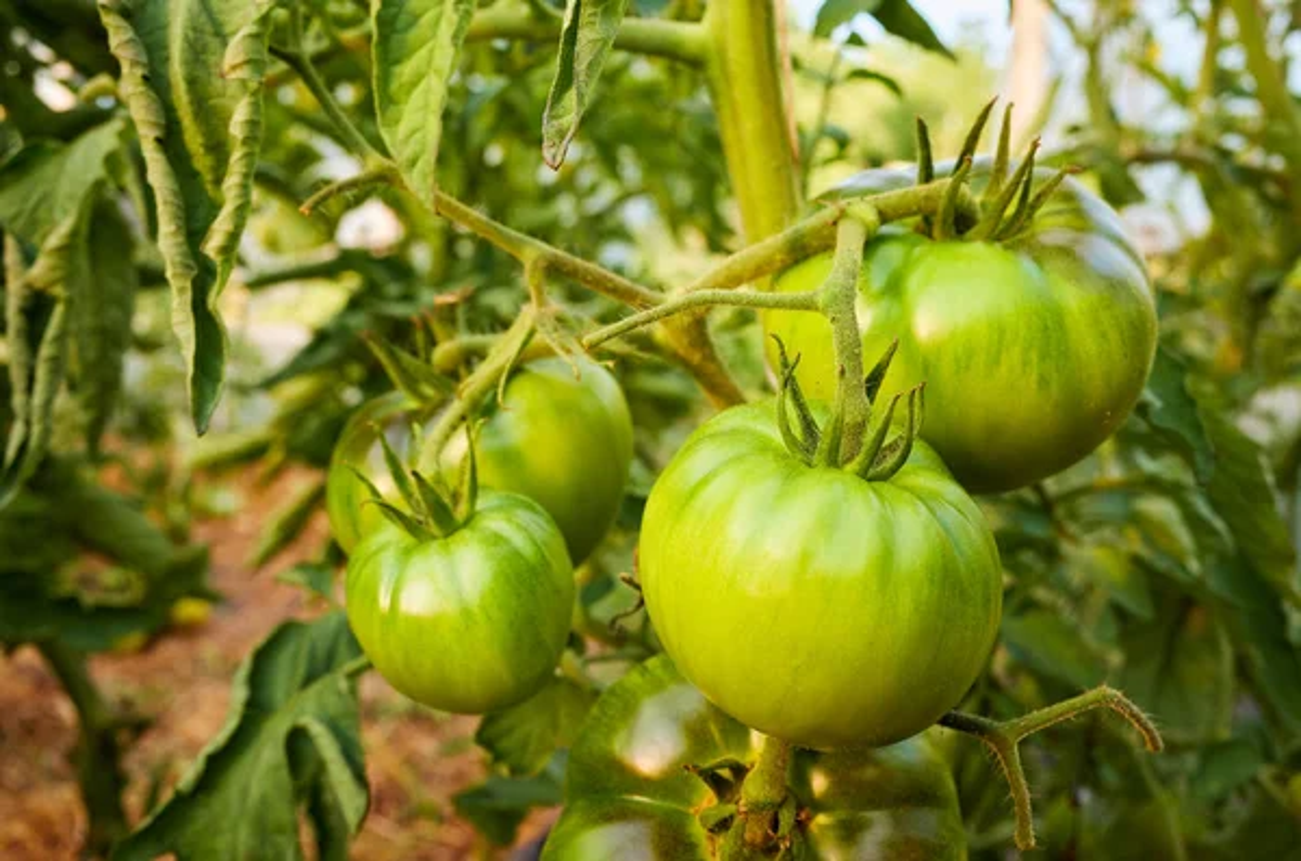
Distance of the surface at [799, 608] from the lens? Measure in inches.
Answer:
About 11.8 in.
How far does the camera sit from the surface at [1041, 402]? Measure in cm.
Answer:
I'd say 34.6 cm.
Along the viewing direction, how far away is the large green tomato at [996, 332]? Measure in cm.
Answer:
Its depth is about 34.6 cm.
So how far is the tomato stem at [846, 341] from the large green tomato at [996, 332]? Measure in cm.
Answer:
I'd say 5.2 cm.
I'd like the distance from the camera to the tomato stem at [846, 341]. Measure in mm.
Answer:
It's 309 mm away.
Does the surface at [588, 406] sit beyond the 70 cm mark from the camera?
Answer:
no
